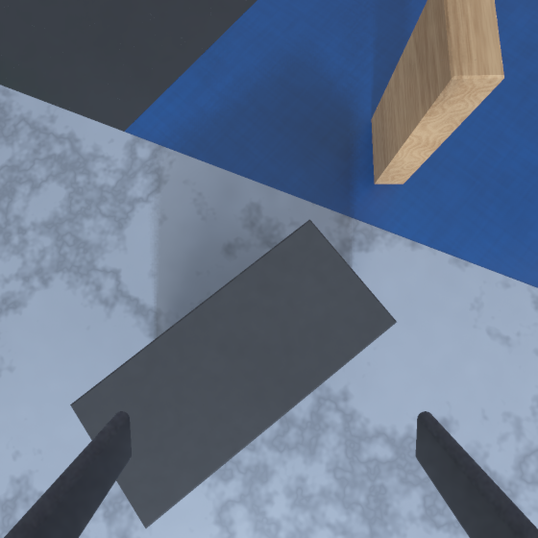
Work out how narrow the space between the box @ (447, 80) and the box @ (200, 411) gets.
7.8 cm.
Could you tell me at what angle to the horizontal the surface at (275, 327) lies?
0°.
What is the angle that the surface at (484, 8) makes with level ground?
0°.
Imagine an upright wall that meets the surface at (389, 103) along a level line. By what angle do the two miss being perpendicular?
90°.
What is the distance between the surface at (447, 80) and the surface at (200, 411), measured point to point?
17.0 cm.
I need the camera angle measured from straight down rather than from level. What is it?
9°.
